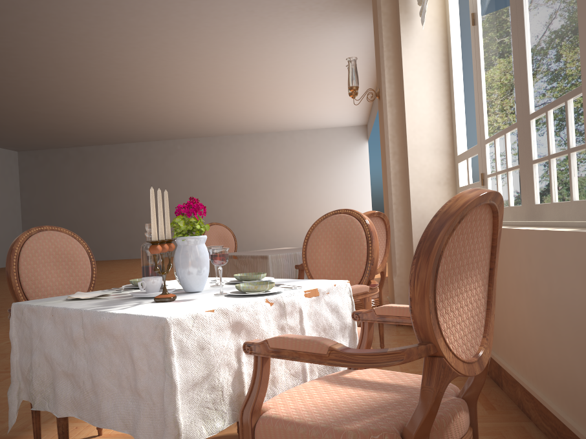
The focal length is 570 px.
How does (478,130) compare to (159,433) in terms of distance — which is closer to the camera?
(159,433)

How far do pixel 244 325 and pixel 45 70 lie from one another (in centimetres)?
1060

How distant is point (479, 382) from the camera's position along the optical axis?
4.62ft

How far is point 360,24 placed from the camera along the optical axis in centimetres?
924

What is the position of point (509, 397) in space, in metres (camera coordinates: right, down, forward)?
(1.02, 0.84, 2.71)

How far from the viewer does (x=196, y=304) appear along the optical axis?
1515 millimetres

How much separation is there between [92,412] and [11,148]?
20113 millimetres

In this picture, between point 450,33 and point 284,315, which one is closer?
point 284,315

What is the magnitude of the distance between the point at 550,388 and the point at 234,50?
8969mm

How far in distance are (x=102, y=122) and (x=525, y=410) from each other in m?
15.2

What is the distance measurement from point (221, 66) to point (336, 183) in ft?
28.5

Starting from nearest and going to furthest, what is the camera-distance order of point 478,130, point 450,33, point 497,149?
point 497,149, point 478,130, point 450,33

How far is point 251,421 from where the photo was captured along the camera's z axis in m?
1.36

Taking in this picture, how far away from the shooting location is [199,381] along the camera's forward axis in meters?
1.37

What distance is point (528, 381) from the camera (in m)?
2.41

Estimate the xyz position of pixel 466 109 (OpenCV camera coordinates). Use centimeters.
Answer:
(119, -76, 400)

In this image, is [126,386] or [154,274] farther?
[154,274]

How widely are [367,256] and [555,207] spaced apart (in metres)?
0.80

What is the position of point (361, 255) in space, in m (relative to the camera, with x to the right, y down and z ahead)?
(0.29, 0.15, 2.45)

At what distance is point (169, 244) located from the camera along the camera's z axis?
1.67 meters

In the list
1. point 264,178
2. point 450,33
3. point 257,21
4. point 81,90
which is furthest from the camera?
point 264,178

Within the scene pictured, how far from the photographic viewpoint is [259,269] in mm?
3894

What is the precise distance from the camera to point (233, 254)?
422 cm
